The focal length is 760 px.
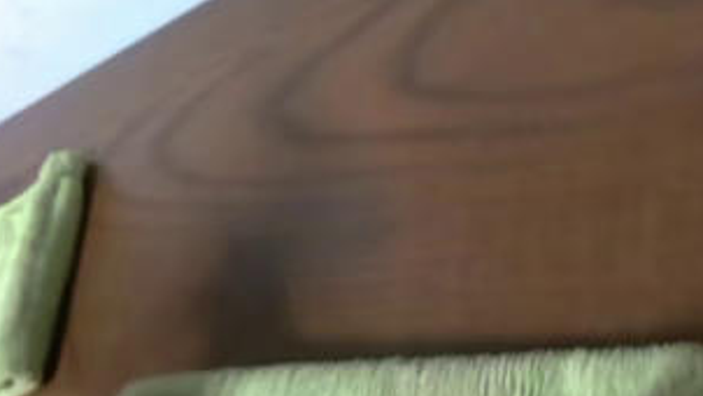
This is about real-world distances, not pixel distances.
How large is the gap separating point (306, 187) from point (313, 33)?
88 millimetres

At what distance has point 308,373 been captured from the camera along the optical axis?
9.48 inches

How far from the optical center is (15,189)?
0.676 meters

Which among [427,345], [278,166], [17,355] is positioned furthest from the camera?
[17,355]

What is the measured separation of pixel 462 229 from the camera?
0.808ft

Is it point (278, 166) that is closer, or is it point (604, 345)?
point (604, 345)

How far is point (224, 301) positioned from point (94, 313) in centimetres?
14.3

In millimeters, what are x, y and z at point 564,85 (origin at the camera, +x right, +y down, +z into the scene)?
(68, -36, 235)

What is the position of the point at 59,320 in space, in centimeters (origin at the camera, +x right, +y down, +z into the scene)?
(-18.0, 7.7, 48.7)

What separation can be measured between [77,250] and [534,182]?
365 mm

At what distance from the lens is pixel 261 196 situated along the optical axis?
1.159 ft

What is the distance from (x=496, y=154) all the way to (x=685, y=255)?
7.9cm

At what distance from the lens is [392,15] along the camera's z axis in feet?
1.069

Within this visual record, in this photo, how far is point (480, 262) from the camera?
0.235 m

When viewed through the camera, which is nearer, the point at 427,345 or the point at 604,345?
the point at 604,345

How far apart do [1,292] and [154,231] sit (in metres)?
0.130

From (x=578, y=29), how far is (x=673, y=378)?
126 millimetres

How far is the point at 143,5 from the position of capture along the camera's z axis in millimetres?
577

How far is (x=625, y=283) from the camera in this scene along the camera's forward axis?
0.632 ft

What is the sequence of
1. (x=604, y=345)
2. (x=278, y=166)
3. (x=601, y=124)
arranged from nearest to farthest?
1. (x=604, y=345)
2. (x=601, y=124)
3. (x=278, y=166)

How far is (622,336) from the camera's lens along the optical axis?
187 mm

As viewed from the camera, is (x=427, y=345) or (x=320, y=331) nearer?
(x=427, y=345)

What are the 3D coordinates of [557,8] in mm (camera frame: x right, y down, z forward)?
(70, -64, 250)
